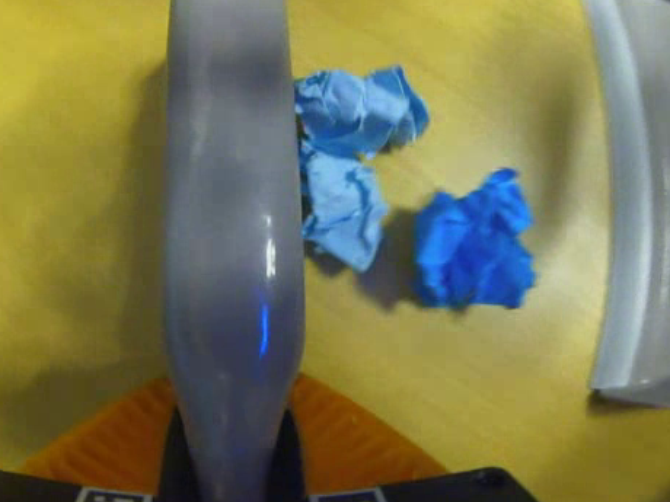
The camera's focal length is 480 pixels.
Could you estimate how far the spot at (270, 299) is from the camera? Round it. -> The depth is 10 cm.
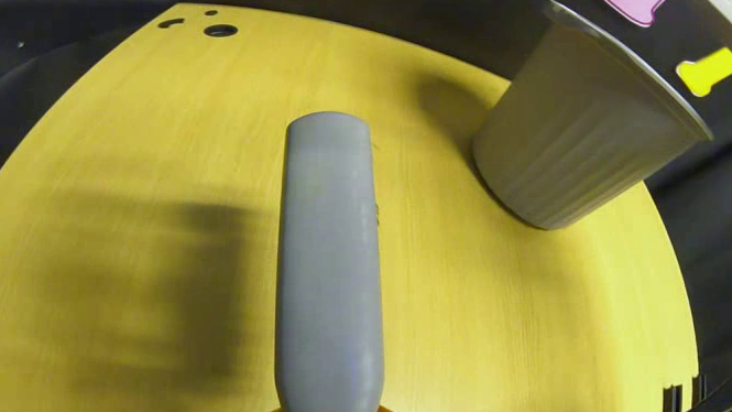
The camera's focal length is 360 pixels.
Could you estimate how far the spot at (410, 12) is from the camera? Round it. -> The depth is 50 cm.
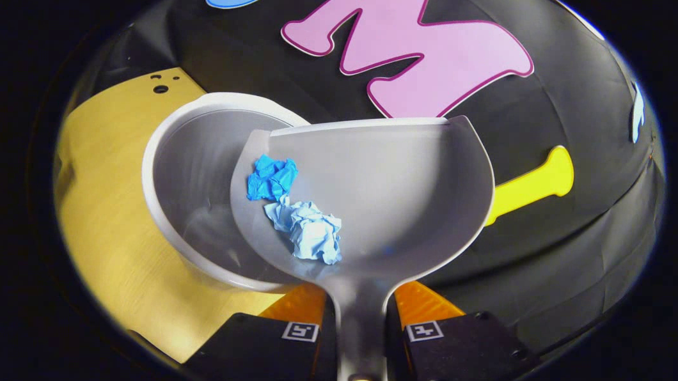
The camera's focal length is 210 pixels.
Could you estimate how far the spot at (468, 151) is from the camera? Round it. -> The depth is 15 cm.
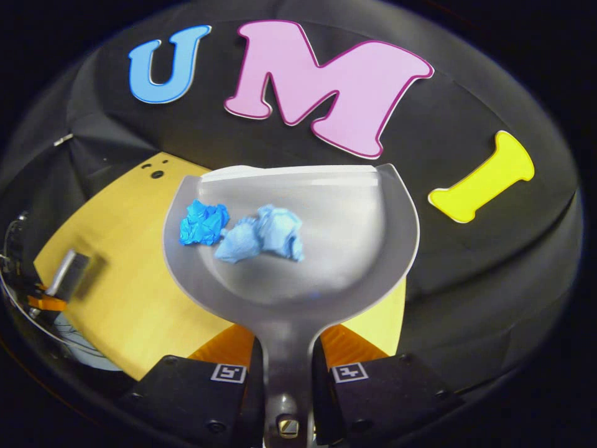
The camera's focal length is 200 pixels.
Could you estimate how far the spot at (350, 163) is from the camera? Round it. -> The depth is 38 cm.
